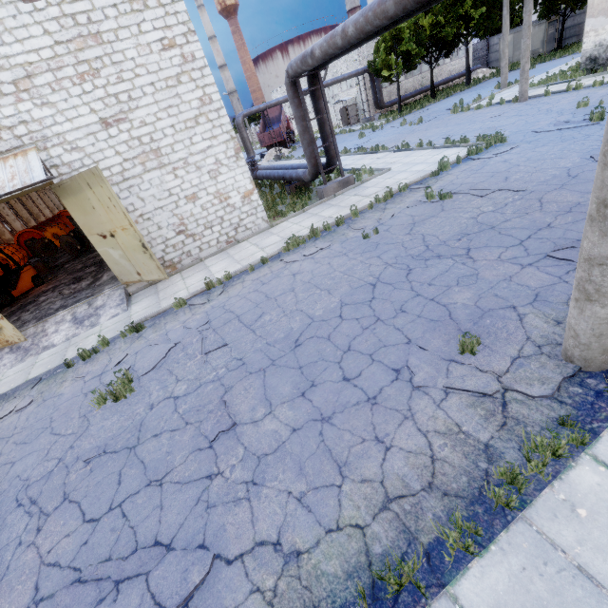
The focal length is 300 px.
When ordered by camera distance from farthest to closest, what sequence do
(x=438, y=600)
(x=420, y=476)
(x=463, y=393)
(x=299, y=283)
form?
(x=299, y=283) → (x=463, y=393) → (x=420, y=476) → (x=438, y=600)

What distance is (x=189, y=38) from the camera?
10195mm

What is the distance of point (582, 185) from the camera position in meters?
7.79

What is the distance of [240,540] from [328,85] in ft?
127

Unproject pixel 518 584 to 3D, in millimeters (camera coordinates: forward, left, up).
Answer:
(2564, -1807, -2368)

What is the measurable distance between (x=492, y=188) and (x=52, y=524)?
12.6m

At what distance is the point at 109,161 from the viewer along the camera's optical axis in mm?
10414

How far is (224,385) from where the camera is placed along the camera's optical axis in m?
5.80

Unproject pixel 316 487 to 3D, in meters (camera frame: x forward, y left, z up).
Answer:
(3.72, -0.16, -2.25)

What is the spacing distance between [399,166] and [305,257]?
9.03 m

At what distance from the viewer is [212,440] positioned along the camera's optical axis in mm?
4773

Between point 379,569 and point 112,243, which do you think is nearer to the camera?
point 379,569

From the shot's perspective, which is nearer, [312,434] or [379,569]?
[379,569]

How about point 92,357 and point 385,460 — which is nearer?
point 385,460

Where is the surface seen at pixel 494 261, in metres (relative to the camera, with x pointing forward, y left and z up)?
(6.33, -3.96, 0.88)

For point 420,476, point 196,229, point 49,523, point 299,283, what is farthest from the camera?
point 196,229

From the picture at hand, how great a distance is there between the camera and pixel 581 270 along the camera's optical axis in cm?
337

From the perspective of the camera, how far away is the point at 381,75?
31.4 m

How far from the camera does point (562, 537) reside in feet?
8.90

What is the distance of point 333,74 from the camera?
39.2 metres

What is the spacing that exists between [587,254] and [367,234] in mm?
6220

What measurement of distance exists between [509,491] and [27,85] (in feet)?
47.3

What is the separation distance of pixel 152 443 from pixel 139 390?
166cm
